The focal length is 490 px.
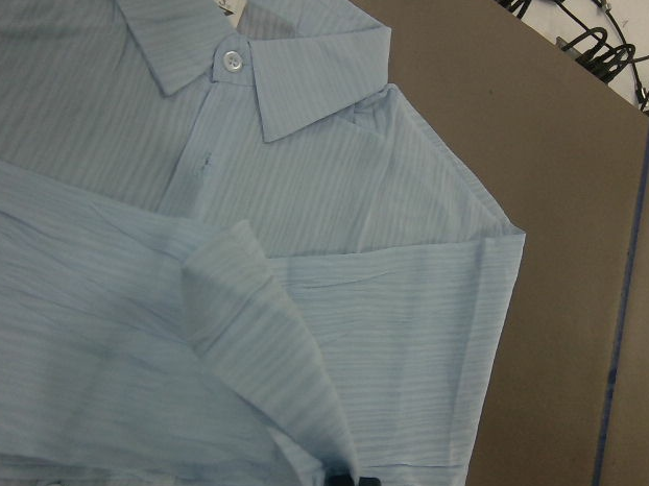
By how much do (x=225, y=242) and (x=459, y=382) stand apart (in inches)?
8.31

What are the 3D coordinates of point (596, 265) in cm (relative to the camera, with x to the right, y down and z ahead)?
(25.3, 2.1, 45.3)

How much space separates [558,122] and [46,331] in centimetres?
43.4

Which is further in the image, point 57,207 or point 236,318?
point 57,207

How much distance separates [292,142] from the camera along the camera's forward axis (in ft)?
1.04

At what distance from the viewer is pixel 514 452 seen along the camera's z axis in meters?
0.39

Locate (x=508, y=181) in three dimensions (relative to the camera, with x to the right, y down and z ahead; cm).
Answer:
(15.4, -5.1, 40.8)

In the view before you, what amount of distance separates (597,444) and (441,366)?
0.20m

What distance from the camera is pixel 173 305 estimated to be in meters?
0.27

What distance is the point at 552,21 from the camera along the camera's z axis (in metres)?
0.60

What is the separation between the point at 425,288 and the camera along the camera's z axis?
0.36 meters

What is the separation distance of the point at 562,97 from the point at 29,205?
0.44m

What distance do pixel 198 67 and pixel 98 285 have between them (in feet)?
0.46

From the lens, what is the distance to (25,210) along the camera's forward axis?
244 mm

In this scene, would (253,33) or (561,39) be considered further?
(561,39)

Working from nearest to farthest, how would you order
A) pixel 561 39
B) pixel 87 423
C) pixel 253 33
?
pixel 87 423 → pixel 253 33 → pixel 561 39

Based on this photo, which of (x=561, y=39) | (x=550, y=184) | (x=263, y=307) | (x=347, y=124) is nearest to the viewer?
(x=263, y=307)

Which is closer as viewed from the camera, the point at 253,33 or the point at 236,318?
the point at 236,318

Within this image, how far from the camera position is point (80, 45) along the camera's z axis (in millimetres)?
262

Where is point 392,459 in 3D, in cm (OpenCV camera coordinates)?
(4.6, 14.5, 32.5)

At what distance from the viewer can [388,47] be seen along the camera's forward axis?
0.35 m

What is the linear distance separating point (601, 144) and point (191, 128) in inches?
15.43

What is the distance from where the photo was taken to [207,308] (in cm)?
22.6
